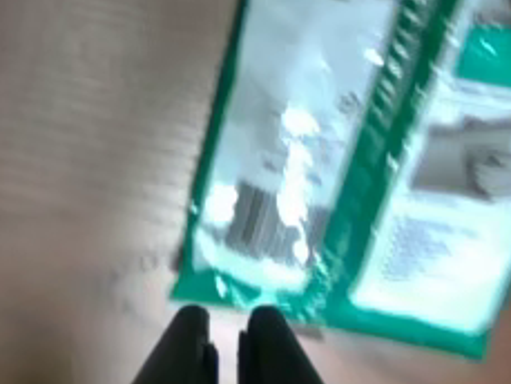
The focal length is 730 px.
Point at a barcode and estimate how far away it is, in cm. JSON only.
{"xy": [262, 235], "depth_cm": 28.8}
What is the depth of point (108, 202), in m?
0.303
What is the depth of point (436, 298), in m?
0.298
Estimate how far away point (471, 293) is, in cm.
29.8
